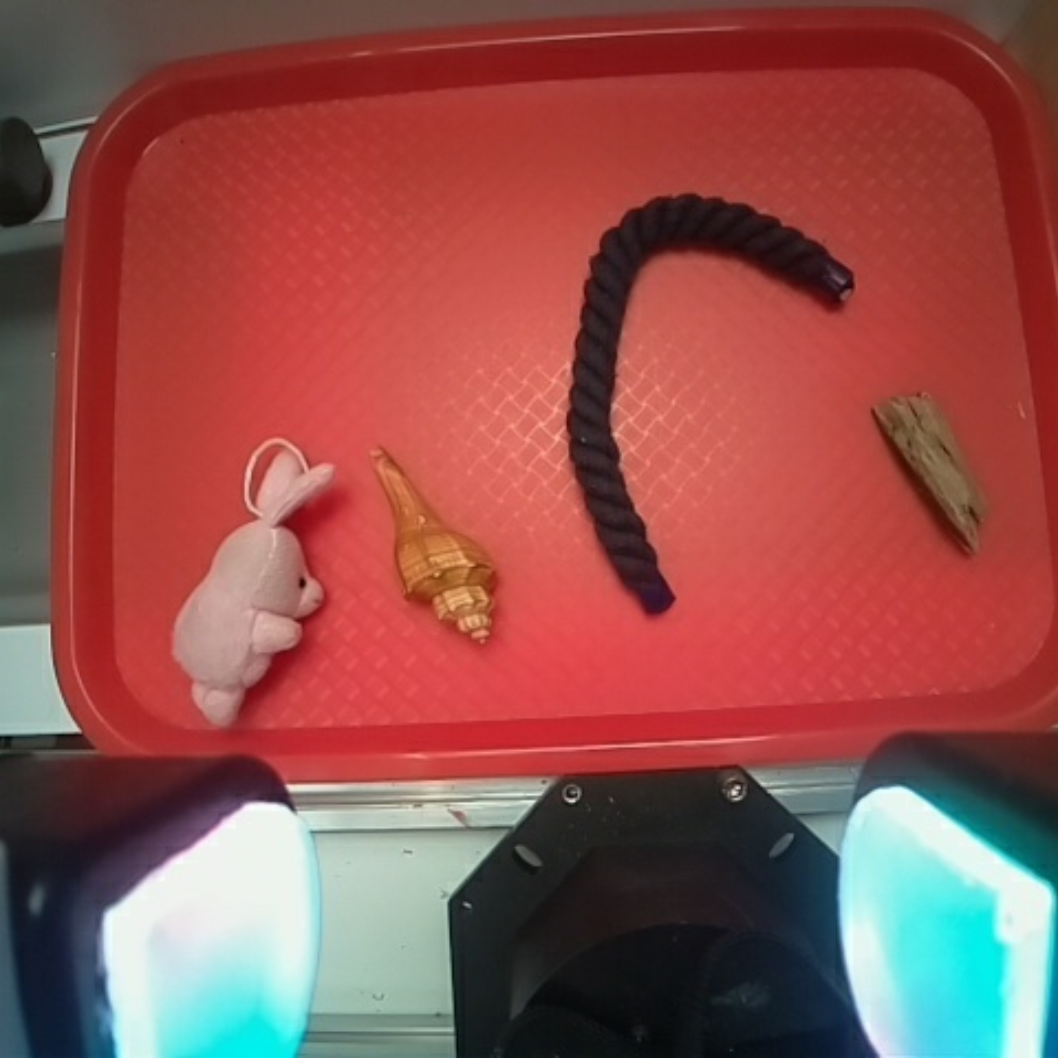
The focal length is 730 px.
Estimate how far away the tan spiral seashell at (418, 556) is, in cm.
27.8
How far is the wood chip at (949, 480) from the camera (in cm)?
28.9
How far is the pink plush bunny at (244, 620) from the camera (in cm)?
28.1
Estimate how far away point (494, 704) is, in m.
0.287
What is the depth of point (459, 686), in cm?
28.8
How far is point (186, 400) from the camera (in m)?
0.302
